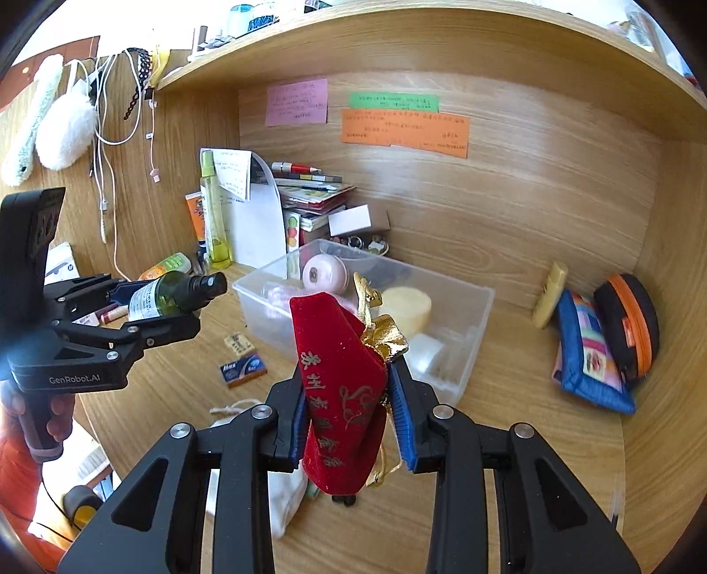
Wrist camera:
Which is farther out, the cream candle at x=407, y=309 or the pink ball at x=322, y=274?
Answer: The pink ball
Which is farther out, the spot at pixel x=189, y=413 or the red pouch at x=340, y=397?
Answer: The spot at pixel x=189, y=413
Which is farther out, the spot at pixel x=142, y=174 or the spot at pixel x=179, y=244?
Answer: The spot at pixel x=179, y=244
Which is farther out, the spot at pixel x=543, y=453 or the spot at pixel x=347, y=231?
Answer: The spot at pixel x=347, y=231
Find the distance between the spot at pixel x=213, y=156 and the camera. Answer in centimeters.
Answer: Approximately 37.6cm
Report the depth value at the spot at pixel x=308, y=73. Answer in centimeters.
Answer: Approximately 35.1cm
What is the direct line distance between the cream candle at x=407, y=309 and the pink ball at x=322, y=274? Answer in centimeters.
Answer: Approximately 13.6cm
